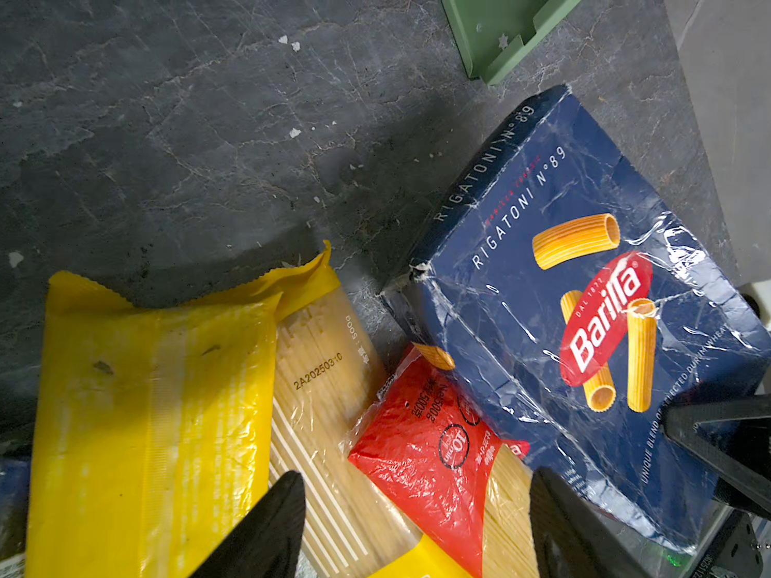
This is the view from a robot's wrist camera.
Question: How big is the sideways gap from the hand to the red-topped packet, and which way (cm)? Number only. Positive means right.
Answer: 0.5

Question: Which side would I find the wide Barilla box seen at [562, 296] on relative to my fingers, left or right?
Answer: right

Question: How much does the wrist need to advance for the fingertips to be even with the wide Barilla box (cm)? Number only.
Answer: 10.2

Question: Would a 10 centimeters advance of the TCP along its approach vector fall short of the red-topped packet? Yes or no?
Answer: no

